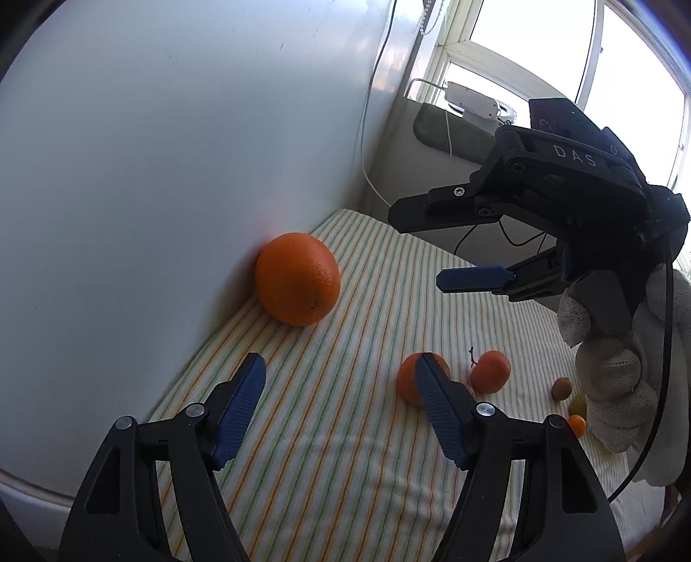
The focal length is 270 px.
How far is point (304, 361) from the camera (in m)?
0.175
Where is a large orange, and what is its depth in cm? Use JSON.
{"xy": [296, 270], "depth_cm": 17.0}
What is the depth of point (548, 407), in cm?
18.7
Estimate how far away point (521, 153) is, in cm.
6.9
